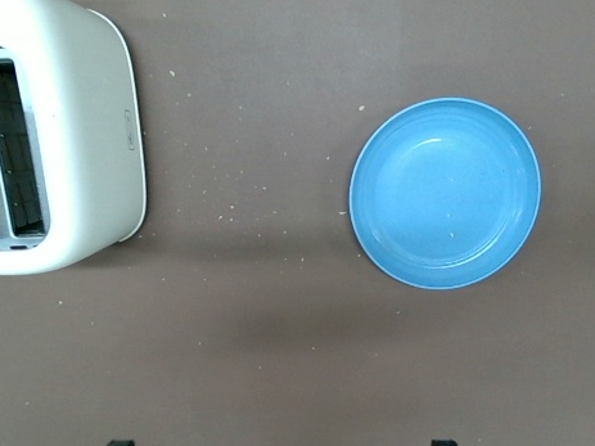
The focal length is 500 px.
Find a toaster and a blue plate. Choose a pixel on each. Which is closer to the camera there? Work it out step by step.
Toaster: at (43, 64), depth: about 35.4 cm
Blue plate: at (445, 189), depth: about 53.0 cm
Compare the depths: 35.4 < 53.0
Answer: toaster
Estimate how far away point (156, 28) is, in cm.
49.5
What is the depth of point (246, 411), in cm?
60.5
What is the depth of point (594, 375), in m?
0.592
